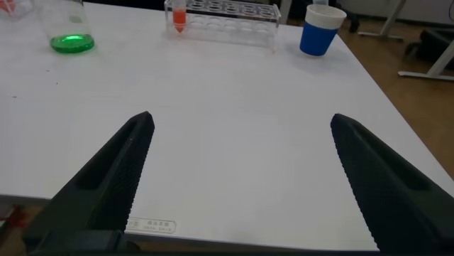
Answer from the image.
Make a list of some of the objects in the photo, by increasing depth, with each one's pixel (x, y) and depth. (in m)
1. glass beaker with green liquid: [64, 23]; 0.390 m
2. blue and white cup: [323, 23]; 0.442 m
3. test tube with red liquid: [176, 14]; 0.477 m
4. clear container with red liquid: [235, 22]; 0.588 m
5. white table leg: [384, 32]; 2.592 m

